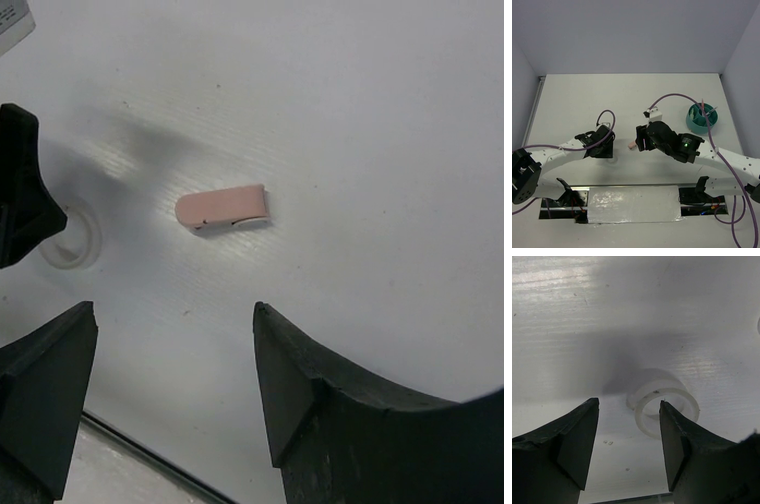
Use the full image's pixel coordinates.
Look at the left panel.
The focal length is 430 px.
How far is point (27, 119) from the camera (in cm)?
22.3
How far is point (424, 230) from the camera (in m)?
0.30
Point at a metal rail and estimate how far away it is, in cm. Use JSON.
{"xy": [158, 458], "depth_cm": 33.2}
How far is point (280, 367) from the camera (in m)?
0.10
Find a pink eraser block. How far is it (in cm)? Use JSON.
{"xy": [222, 207], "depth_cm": 29.6}
